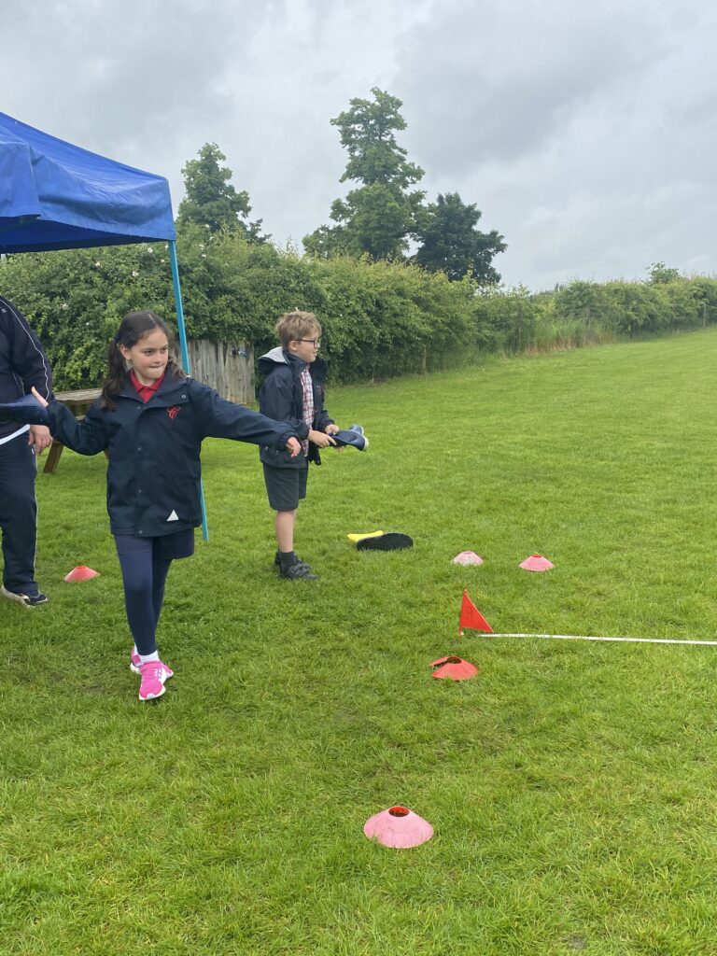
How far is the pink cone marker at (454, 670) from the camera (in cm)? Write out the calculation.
Opposite edges: (430, 666), (478, 672)
True size across the line of sight ~ 24.5 cm
Size in pixels = sqrt((478 - 430)**2 + (672 - 666)**2) = 48 px
Focal length ~ 740 px
Depth = focal length * true size / size in pixels = 740 * 24.5 / 48 = 377.7 cm
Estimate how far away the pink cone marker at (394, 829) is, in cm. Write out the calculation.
Opposite edges: (363, 829), (433, 829)
True size across the line of sight ~ 24.1 cm
Size in pixels = 433 - 363 = 70 px
Depth = focal length * true size / size in pixels = 740 * 24.1 / 70 = 254.8 cm
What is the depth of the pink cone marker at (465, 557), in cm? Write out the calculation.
Opposite edges: (451, 562), (483, 562)
True size across the line of sight ~ 23.4 cm
Size in pixels = 483 - 451 = 32 px
Depth = focal length * true size / size in pixels = 740 * 23.4 / 32 = 541.1 cm
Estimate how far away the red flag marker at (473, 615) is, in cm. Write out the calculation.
Opposite edges: (465, 590), (465, 633)
True size across the line of sight ~ 24.3 cm
Size in pixels = 633 - 590 = 43 px
Depth = focal length * true size / size in pixels = 740 * 24.3 / 43 = 418.2 cm
